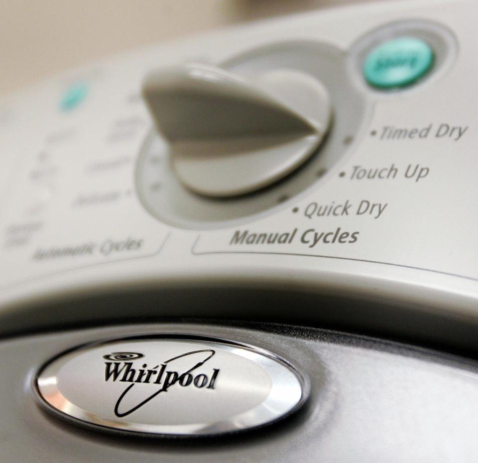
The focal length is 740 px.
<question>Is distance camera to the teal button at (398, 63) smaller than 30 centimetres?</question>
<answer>yep</answer>
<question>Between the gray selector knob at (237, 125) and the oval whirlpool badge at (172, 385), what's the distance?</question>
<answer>8.7 centimetres</answer>
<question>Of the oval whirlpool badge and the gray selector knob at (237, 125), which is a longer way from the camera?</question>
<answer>The farther one is the gray selector knob.</answer>
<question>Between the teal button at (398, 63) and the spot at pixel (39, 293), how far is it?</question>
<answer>13.4 centimetres</answer>
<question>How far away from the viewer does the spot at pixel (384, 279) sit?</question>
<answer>Roughly 19.3 centimetres from the viewpoint.</answer>
